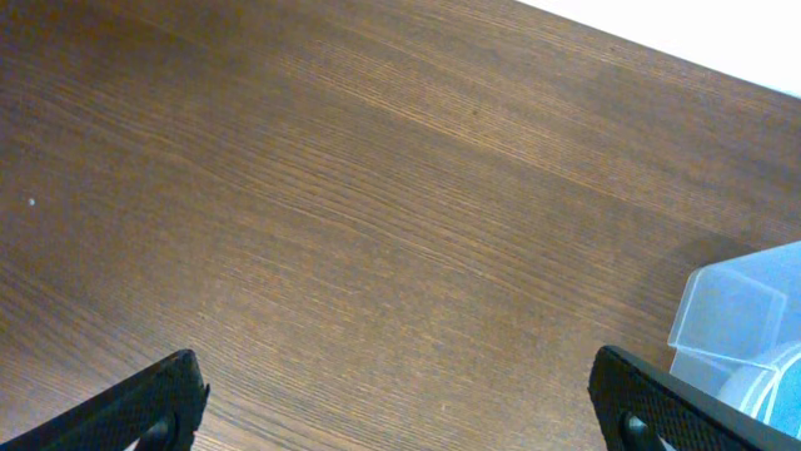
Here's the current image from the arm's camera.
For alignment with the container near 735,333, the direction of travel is right.
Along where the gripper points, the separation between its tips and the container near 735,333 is 16.8 centimeters.
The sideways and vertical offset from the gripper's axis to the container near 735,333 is 25.3 centimeters to the right and 13.5 centimeters down.
